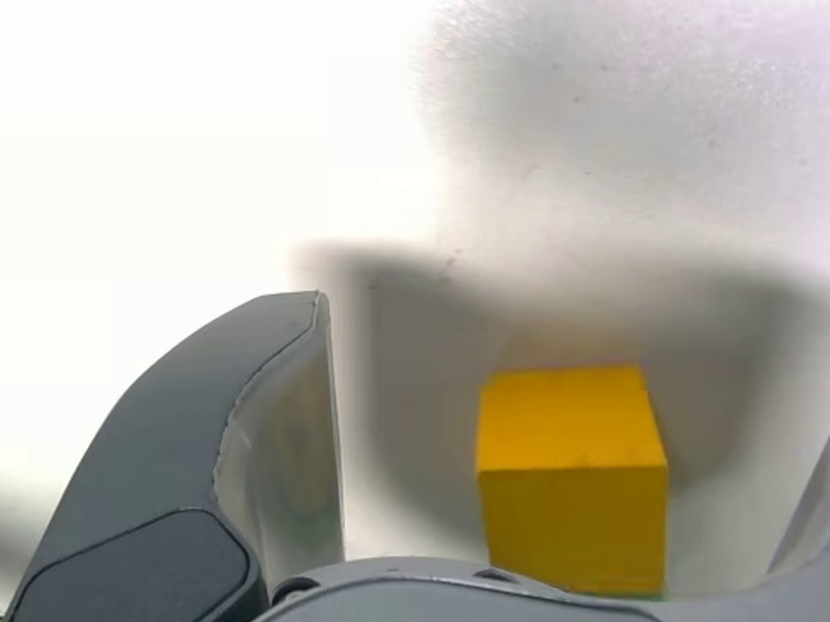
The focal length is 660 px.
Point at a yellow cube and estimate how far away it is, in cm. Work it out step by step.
Pixel: (575, 479)
Endpoints: (477, 481), (668, 481)
Span in pixels = 668 − 477 = 191 px
Actual span ≈ 4.1 cm
Distance = focal length × actual span ÷ span in pixels = 660 × 4.1 ÷ 191 = 14.2 cm
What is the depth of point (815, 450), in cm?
16.9
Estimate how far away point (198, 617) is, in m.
0.064
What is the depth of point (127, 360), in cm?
21.4
